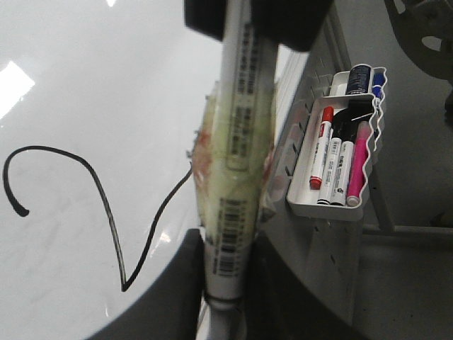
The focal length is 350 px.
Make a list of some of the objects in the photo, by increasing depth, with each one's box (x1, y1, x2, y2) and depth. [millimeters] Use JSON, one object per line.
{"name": "pink marker", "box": [346, 121, 372, 207], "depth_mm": 408}
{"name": "white plastic tray", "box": [287, 72, 385, 221], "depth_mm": 419}
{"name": "red marker", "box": [309, 106, 333, 190], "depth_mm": 459}
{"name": "blue marker", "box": [372, 73, 385, 101], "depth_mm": 539}

